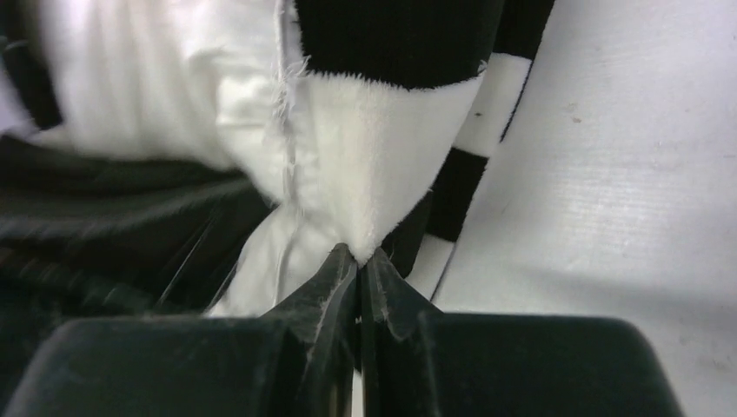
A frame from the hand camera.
Tell me the distance from the viewpoint to point 494,113. Reply in plain English.
The camera is separated from point 494,113 by 204 millimeters.
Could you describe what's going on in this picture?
A dark two-fingered gripper reaches in from the bottom edge, with its tips meeting at a piece of black and white fabric. The cloth is creased and has a seam with some frayed threads, and part of it on the left is blurry. A plain pale surface fills the right side.
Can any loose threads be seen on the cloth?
Yes, there are some
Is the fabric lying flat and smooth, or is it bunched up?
Bunched up and creased
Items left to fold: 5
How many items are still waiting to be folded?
5 items
Depth check: which is nearer the camera, point 517,226 or point 655,268? Reply in plain English.
In the comparison between point 517,226 and point 655,268, the closer to the camera is point 655,268.
From the viewpoint of this shot, is the point at 365,166 under 90 millimeters away? Write 1 for yes and 0 for no.
0
